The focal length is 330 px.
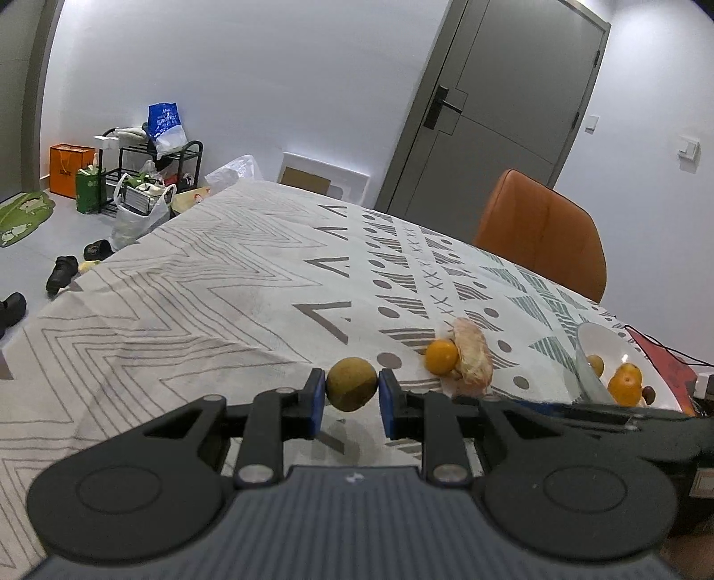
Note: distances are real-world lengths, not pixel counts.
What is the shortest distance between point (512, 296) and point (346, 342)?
0.262m

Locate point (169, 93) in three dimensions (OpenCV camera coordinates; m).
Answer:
(-1.014, -1.127, 1.357)

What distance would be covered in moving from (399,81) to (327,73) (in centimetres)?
34.8

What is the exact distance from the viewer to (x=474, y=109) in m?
1.374

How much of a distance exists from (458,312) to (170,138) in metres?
1.685

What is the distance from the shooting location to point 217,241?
28.1cm

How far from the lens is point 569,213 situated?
750 millimetres

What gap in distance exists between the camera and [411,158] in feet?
5.029

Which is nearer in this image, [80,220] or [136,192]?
[136,192]

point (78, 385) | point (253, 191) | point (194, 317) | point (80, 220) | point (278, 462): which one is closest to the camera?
point (278, 462)

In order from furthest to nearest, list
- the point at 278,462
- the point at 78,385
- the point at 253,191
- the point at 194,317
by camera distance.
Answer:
the point at 253,191 > the point at 194,317 > the point at 78,385 > the point at 278,462

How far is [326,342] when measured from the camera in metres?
0.219

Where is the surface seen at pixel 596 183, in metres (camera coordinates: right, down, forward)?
(1.126, -0.533, 1.168)

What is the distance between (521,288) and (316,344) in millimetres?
341

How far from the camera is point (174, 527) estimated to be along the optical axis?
0.130ft

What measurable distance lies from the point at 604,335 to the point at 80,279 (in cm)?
53.3

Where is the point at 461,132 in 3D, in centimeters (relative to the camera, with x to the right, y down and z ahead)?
(53.6, -82.1, 144.2)

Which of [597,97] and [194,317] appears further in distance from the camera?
[597,97]

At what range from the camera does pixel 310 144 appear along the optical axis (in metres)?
1.525

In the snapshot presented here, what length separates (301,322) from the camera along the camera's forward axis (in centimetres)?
22.4

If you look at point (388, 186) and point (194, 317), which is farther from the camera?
point (388, 186)

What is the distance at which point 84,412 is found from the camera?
114mm

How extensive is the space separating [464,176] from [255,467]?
173.4 cm
